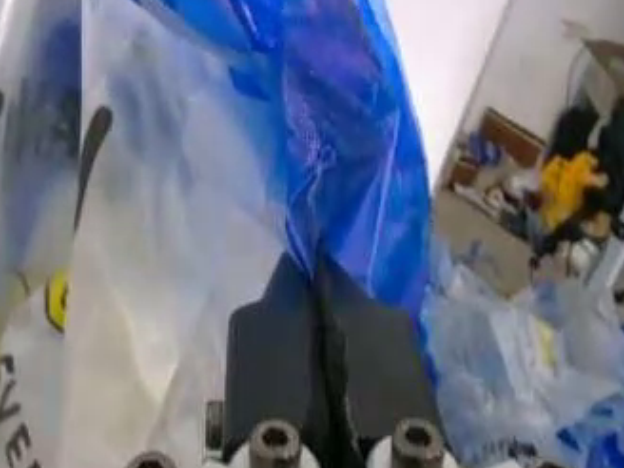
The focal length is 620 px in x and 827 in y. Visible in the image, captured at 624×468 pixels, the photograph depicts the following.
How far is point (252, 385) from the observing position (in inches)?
4.01

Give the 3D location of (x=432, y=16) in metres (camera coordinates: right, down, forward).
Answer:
(0.104, -0.141, 0.560)

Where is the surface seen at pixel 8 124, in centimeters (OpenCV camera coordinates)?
(-12.8, -3.5, 25.2)

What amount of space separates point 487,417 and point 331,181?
34.91 inches

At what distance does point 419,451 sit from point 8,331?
0.762ft

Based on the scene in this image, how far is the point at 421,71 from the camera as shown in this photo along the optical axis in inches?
22.86

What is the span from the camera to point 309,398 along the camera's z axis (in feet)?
0.328

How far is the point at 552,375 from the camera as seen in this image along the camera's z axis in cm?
107.7

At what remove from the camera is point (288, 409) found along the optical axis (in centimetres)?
9.7

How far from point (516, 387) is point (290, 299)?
0.938 m

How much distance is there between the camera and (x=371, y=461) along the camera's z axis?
0.088 m

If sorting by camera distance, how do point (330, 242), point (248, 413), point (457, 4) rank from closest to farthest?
point (248, 413)
point (330, 242)
point (457, 4)

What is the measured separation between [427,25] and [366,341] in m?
0.479

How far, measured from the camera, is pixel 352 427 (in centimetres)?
9.3

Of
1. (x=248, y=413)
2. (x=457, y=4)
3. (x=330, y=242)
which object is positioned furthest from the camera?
(x=457, y=4)

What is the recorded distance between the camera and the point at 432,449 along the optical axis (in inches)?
3.44

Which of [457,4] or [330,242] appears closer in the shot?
[330,242]

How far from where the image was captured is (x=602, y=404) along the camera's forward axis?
102.4cm

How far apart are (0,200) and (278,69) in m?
0.165

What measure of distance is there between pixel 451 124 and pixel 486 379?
45.4cm

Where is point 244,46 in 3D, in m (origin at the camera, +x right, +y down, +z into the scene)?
(-0.016, -0.033, 0.147)
